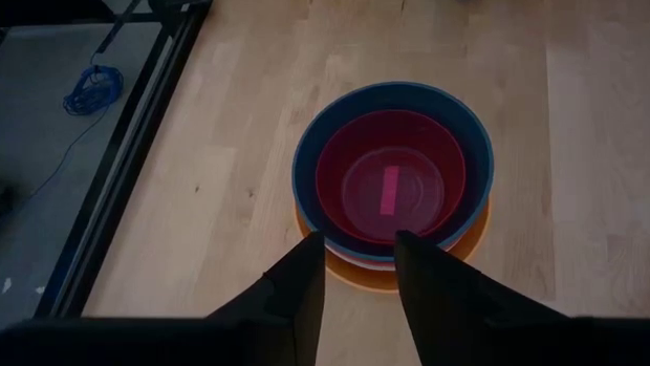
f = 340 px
Input: Checking: how far is the surface at (28, 116) from my camera right now?
[1] 3.65m
[2] 0.41m
[3] 0.85m
[4] 1.76m
Output: 4
Input: what is distance of the surface at (266, 254) to the camera
[1] 0.36m
[2] 0.77m
[3] 0.17m
Output: 1
Input: Could you estimate how far the surface at (390, 350) is from the camera?
[1] 0.59m
[2] 0.31m
Output: 2
